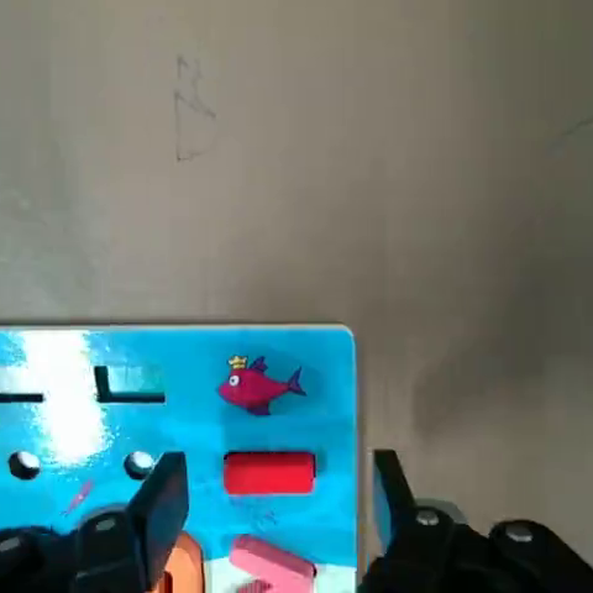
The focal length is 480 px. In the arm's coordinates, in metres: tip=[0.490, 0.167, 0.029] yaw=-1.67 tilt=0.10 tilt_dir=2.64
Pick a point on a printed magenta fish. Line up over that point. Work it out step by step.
Printed magenta fish: at (261, 382)
Where the gripper would land: (288, 436)
Offset right in the image ≈ -0.009 m
Offset up in the image ≈ 0.021 m
Image right, in the arm's axes = (cos(yaw), sin(yaw)) = (cos(-1.67), sin(-1.67)) = (-0.099, -0.995)
Image up, in the arm's axes = (-sin(yaw), cos(yaw)) = (0.995, -0.099)
Move = offset right · image right + offset up · image up = -0.009 · (-0.099, -0.995) + 0.021 · (0.995, -0.099) = (0.022, 0.007) m
Goal = tip + move = (0.490, 0.167) + (0.022, 0.007) = (0.512, 0.174) m
Length of the move = √(0.022² + 0.007²) = 0.023 m
Lined up already (within 0.02 m)? 0.023 ≥ 0.02, so no
